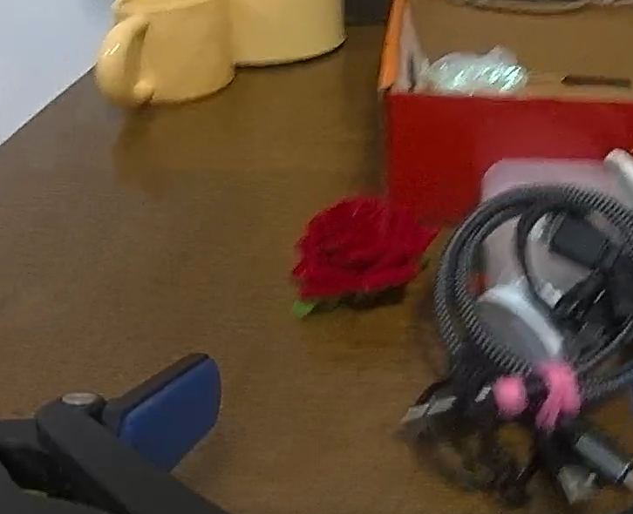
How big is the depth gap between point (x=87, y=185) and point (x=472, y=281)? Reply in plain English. Point (x=87, y=185) is more remote from the camera than point (x=472, y=281) by 6.5 in.
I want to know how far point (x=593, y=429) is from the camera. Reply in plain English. Point (x=593, y=429) lies at roughly 7.4 in from the camera.
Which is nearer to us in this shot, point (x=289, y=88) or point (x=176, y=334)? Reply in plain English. Of point (x=289, y=88) and point (x=176, y=334), the lower depth value goes to point (x=176, y=334).
